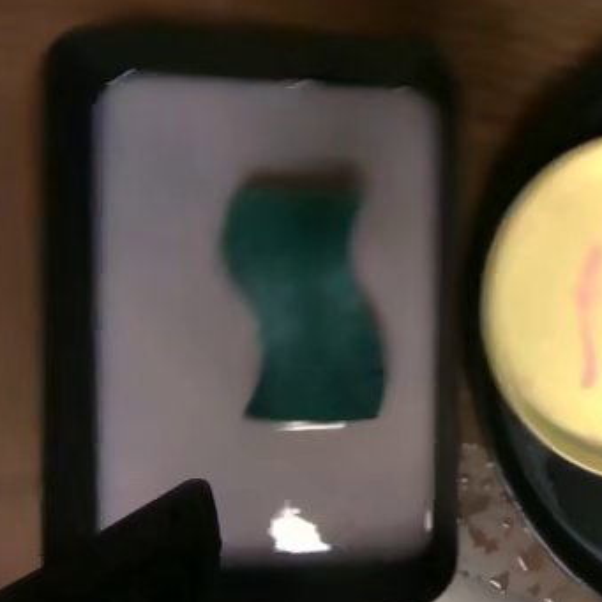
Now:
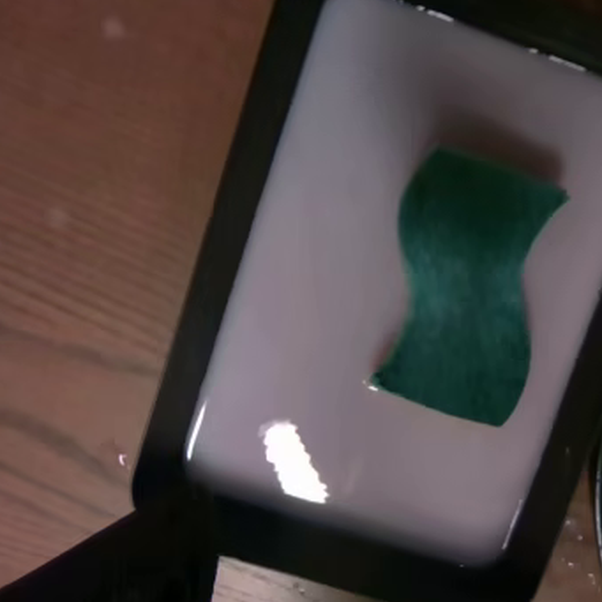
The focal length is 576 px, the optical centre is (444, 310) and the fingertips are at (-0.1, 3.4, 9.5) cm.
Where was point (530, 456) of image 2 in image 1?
[424, 434]
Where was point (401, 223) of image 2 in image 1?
[232, 270]
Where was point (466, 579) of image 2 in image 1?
[402, 569]
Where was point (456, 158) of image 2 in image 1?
[257, 196]
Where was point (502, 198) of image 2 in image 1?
[310, 217]
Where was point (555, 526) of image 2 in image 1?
[453, 489]
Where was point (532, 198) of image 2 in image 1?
[337, 208]
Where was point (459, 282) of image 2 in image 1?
[294, 303]
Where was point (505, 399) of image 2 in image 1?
[370, 391]
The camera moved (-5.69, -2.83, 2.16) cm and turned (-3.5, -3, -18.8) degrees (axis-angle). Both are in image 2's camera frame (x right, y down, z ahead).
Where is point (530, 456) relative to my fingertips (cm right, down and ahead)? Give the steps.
In image 1: (424, 434)
Lens distortion: small
Corrected for the turn = (424, 434) rotated by (3.5, 3, 18.8) degrees = (421, 390)
Disparity in x = 421 - 530 = -109 px
Pixels from centre = 421 - 444 = -23 px
Depth = (focal length * move right - pixels from centre * move ahead) / disparity = (576 * (-5.69) - (-23) * 2.16) / (-109) = (-3277.44 - (-49.68)) / (-109) = -3227.76 / (-109) = 29.6 cm
Right of the camera = (x - centre x) * depth / focal length = (530 - 444) * 29.6 / 576 = 4.4 cm
Down from the camera = (y - centre y) * depth / focal length = (456 - 310) * 29.6 / 576 = 7.5 cm
Offset = (right, down, depth) - fingertips = (4.4, 7.5, 29.6) - (-0.1, 3.4, 9.5) = (4.5, 4.1, 20.1) cm
Between the fingers? no
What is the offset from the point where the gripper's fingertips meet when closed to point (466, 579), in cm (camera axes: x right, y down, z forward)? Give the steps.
In image 1: (402, 569)
Lens distortion: small
Corrected for the turn = (402, 569) rotated by (3.5, 3, 18.8) degrees = (359, 506)
Disparity in x = 359 - 466 = -107 px
Pixels from centre = 359 - 444 = -85 px
Depth = (focal length * move right - pixels from centre * move ahead) / disparity = (576 * (-5.69) - (-85) * 2.16) / (-107) = (-3277.44 - (-183.6)) / (-107) = -3093.84 / (-107) = 28.9 cm
Right of the camera ~ 1.2 cm
Down from the camera ~ 13.7 cm
Offset = (right, down, depth) - fingertips = (1.2, 13.7, 28.9) - (-0.1, 3.4, 9.5) = (1.3, 10.3, 19.4) cm
Between the fingers? no
